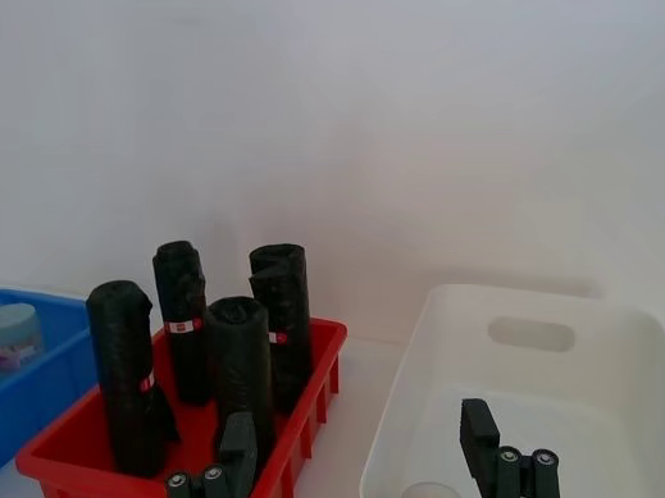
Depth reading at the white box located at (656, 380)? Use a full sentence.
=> The white box located at (656, 380) is at a depth of 38.2 cm.
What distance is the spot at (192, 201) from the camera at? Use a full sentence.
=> The range from the camera to the spot at (192, 201) is 61.6 cm.
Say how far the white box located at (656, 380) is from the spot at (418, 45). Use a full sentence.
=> A straight line from the white box located at (656, 380) to the spot at (418, 45) would be 35.6 cm long.
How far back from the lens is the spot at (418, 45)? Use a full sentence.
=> The depth at the spot at (418, 45) is 47.8 cm.
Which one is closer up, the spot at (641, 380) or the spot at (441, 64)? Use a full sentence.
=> For the spot at (641, 380) versus the spot at (441, 64), closer to the camera is the spot at (641, 380).
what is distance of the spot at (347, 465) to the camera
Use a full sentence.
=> The spot at (347, 465) lies at roughly 42.1 cm from the camera.
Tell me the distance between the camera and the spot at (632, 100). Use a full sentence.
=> Relative to the camera, the spot at (632, 100) sits at a depth of 43.9 cm.
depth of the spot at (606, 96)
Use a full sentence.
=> Relative to the camera, the spot at (606, 96) sits at a depth of 44.4 cm.
